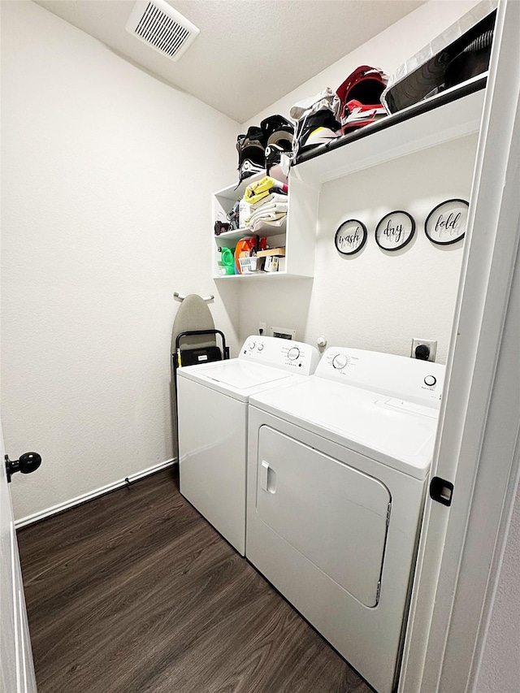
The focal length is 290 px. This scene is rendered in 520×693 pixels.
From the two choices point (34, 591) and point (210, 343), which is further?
point (210, 343)

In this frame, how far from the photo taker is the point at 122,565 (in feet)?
4.80

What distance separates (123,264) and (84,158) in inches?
23.9

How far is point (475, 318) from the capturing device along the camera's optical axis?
1.62 feet

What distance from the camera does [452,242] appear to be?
4.46ft

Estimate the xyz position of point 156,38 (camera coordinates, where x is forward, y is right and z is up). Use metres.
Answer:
(1.59, -0.58, 1.71)

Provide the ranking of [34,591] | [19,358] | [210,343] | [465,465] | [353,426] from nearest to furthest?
1. [465,465]
2. [353,426]
3. [34,591]
4. [19,358]
5. [210,343]

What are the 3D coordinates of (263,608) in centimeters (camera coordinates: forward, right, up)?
(127, 2, -117)

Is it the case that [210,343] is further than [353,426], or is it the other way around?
[210,343]

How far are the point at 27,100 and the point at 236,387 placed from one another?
72.0 inches

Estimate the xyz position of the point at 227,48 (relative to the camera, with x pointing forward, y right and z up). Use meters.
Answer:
(1.68, -0.19, 1.75)

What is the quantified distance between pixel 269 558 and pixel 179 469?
0.86 meters

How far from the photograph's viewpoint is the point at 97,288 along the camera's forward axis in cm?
179

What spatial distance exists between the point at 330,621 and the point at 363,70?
243cm

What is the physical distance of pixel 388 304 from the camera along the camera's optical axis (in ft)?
5.31

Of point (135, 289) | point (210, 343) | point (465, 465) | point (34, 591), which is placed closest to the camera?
point (465, 465)

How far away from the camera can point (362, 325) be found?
5.71 ft

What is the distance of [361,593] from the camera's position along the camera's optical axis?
1.00m

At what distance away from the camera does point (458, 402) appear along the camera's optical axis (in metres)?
0.53

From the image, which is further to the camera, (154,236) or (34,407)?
(154,236)

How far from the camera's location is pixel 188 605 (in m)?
1.28

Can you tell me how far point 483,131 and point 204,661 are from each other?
5.80 feet

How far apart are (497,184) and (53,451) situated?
7.38 feet
